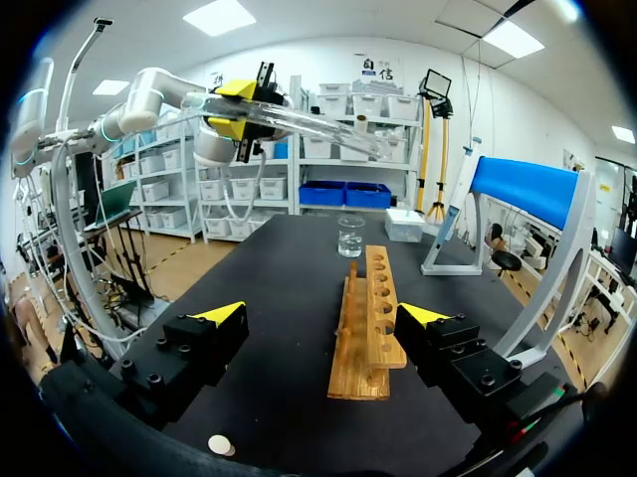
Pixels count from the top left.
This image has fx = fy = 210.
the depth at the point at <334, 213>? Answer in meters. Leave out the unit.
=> 2.24
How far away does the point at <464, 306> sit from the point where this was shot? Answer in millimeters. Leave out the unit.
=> 306
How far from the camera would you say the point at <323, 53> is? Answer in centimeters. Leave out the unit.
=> 184
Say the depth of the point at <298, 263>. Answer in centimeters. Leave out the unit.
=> 48
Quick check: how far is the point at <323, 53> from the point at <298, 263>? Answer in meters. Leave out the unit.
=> 2.62
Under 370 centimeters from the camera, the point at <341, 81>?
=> yes
